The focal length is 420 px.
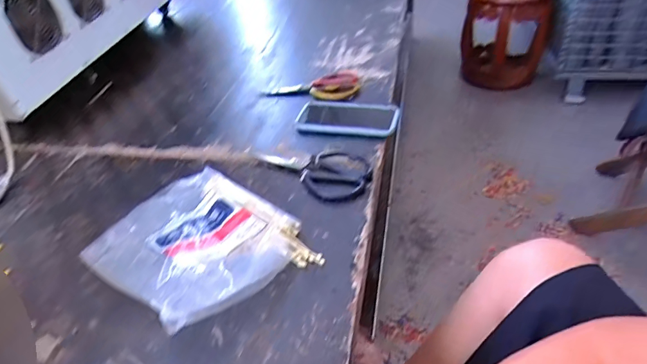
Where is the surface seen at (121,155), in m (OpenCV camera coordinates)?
(-0.337, -0.044, 0.701)

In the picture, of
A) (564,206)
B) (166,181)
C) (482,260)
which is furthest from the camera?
(564,206)

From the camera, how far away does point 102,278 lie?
1.666 ft

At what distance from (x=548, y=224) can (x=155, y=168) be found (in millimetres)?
1067

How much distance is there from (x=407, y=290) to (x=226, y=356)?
0.75 m

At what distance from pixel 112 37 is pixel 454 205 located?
103.5 cm

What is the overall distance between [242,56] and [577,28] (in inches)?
44.92

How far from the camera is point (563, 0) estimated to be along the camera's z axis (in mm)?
1420

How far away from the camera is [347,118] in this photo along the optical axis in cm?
77.0

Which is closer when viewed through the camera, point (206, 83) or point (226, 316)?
point (226, 316)

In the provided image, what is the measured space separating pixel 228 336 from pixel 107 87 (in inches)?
28.29

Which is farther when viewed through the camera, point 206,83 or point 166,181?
point 206,83

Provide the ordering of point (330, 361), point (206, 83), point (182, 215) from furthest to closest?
point (206, 83), point (182, 215), point (330, 361)

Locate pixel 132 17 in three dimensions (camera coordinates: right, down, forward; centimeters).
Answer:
(-47.9, -41.3, 104.8)

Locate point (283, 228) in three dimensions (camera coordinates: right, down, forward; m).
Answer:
(-0.050, 0.059, 0.529)

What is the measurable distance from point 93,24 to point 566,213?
4.580ft

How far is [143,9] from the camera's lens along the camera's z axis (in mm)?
1110

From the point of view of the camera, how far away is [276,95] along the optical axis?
83.6 centimetres

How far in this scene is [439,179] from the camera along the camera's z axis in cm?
139.0

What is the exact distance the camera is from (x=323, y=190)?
58.7 centimetres

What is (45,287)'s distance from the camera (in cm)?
51.4

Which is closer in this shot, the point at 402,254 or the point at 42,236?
the point at 42,236

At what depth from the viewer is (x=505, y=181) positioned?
1351mm
